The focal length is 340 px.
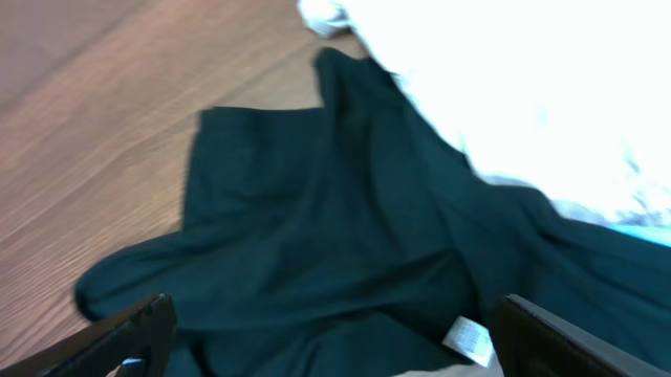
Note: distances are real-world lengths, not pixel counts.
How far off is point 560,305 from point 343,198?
0.17 metres

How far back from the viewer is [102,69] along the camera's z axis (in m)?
0.40

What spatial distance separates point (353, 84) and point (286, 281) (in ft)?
0.61

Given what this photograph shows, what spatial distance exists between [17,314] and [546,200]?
1.712 feet

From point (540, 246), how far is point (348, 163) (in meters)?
0.16

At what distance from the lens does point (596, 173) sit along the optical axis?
21.0 centimetres

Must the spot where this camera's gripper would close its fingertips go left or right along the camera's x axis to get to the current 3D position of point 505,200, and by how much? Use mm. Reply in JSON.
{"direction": "right", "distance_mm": 113}

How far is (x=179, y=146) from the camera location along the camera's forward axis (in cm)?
35.6

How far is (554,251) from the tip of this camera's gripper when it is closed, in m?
0.17

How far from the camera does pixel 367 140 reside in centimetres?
30.3

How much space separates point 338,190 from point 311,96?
9.9cm

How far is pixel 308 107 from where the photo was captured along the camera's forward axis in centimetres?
33.1

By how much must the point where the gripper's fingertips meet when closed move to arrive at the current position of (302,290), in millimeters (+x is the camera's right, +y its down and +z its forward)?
(-25, 54, 197)

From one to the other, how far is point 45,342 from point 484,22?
50.9 cm

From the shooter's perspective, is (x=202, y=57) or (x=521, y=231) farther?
(x=202, y=57)

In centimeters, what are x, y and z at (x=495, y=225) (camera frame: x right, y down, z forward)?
(10.8, 2.6, 22.5)

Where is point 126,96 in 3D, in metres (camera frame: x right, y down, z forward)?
(-0.233, -0.102, 0.381)

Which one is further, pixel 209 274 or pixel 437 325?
pixel 209 274

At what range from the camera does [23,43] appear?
14.64 inches

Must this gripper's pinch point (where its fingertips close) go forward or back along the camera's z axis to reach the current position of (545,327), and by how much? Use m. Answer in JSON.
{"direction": "back", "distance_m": 0.023}

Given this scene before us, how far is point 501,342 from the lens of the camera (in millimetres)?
90

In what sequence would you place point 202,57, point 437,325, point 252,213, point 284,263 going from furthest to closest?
point 202,57, point 252,213, point 284,263, point 437,325

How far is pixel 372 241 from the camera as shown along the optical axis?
0.29m

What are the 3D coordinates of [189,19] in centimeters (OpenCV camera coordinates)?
(-16.0, -18.8, 37.8)

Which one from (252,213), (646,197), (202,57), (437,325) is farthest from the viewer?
(202,57)

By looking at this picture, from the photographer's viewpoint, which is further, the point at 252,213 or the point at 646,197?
the point at 252,213

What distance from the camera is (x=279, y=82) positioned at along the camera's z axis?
1.121 feet
